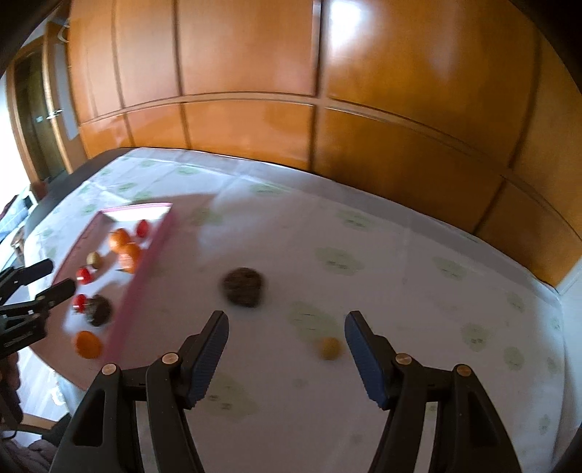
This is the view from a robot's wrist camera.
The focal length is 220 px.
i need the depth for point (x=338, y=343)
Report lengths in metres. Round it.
0.20
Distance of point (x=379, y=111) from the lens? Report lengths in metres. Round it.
0.30
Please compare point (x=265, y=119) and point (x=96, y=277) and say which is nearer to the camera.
point (x=96, y=277)
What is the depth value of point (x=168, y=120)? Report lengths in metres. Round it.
0.51
